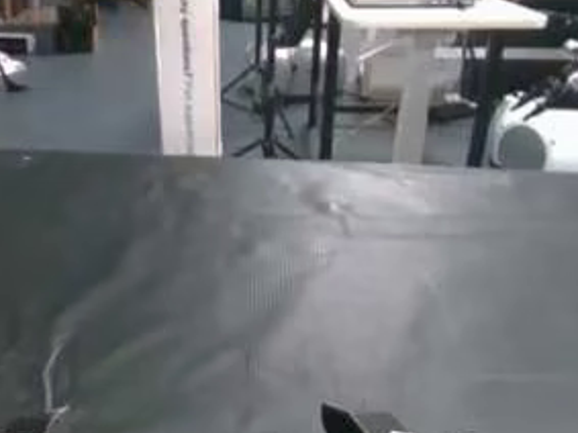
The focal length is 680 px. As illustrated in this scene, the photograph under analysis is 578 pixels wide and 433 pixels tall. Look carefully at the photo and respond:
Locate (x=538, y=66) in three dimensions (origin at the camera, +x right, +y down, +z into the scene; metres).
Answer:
(1.268, -0.773, 3.853)

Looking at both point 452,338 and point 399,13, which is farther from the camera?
point 399,13

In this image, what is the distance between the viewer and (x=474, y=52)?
13.632 ft

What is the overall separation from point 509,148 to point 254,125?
1.298 meters

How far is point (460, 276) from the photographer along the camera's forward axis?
444 millimetres

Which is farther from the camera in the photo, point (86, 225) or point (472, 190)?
point (472, 190)

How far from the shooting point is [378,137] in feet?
10.705

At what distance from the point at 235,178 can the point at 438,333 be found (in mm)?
251

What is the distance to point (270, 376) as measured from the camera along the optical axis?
339mm

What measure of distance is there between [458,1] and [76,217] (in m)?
1.133

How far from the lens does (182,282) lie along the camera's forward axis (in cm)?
41.8

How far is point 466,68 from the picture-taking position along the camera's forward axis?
4092 millimetres

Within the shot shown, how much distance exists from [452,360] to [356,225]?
0.526 feet

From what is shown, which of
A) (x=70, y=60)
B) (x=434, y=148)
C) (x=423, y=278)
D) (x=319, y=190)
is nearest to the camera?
(x=423, y=278)

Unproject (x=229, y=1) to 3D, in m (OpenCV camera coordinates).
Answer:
(-0.603, -2.089, 6.694)

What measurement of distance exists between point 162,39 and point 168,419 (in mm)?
993

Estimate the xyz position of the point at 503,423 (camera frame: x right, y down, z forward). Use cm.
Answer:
(9.6, 9.5, 32.3)

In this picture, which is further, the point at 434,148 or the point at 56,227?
the point at 434,148

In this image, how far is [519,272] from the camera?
45.4cm

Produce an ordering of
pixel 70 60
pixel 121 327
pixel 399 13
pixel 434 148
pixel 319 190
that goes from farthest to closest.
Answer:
pixel 70 60 → pixel 434 148 → pixel 399 13 → pixel 319 190 → pixel 121 327

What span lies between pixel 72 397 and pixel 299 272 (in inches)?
6.90

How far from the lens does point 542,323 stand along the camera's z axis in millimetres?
401

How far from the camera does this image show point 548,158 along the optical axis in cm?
267.7
